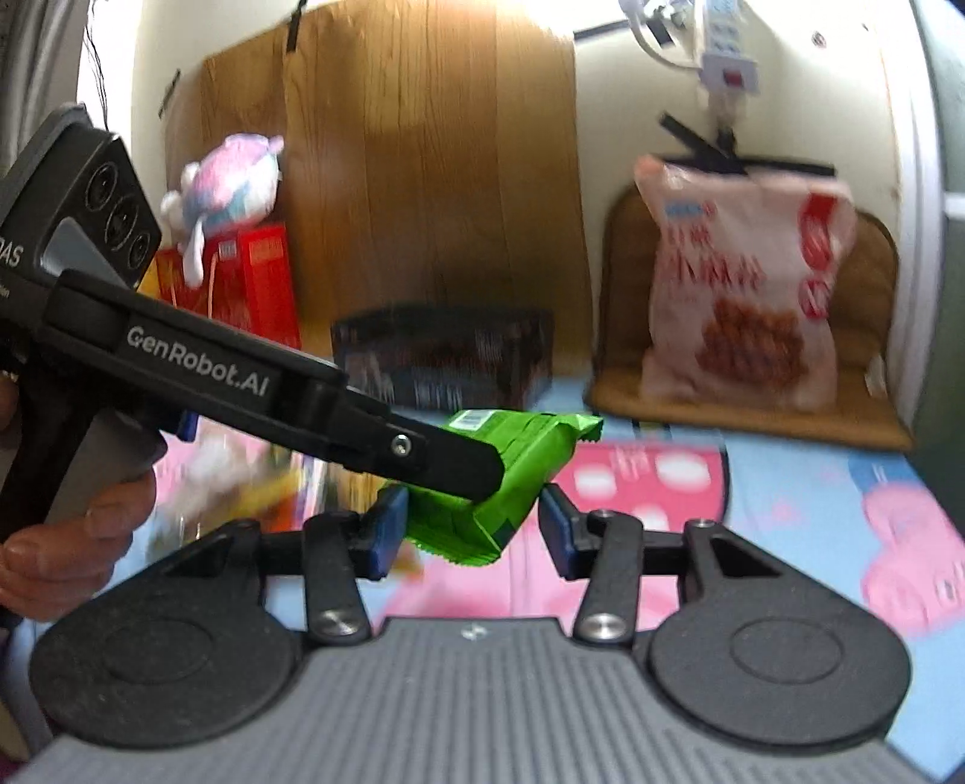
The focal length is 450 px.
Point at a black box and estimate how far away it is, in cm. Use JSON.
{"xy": [427, 357], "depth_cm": 40.5}
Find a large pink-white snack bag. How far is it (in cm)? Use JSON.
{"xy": [752, 251], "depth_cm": 33.6}
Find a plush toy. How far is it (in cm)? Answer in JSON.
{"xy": [229, 192], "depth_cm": 47.8}
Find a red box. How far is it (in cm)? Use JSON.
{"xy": [246, 292], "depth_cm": 53.1}
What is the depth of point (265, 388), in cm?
8.3
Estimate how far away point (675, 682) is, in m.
0.041
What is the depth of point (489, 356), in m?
0.381
